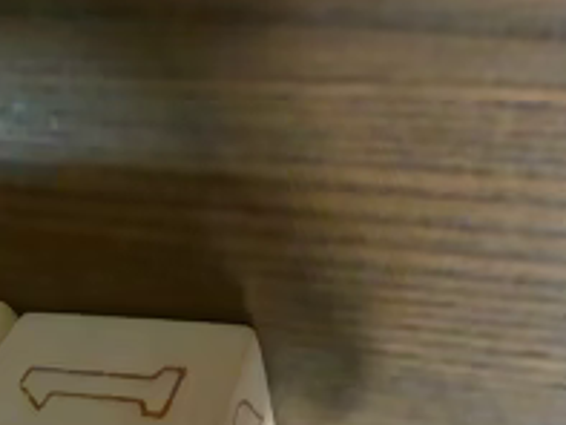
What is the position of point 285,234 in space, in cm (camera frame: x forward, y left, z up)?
(9.9, 0.0, -0.2)

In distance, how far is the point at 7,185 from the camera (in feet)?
0.342

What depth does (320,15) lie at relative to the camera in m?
0.085

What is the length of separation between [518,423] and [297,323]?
28 millimetres

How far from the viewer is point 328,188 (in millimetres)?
94

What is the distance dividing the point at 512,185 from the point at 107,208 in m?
0.043

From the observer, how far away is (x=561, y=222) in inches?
3.55

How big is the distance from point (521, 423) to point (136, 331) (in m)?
0.045

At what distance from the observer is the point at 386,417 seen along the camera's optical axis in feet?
0.360

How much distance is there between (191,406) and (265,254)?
1.8cm

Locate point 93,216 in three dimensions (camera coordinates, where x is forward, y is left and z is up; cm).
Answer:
(10.4, 2.1, -0.1)

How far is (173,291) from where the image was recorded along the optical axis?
107 millimetres

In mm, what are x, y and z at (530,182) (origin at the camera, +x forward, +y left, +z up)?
(89, -23, 3)

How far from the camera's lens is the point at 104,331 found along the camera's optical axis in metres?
0.107

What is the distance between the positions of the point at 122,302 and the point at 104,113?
0.025m

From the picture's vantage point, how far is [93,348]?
10.5 cm

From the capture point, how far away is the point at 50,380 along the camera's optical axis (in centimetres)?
10.1

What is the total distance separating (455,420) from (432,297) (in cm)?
1.8
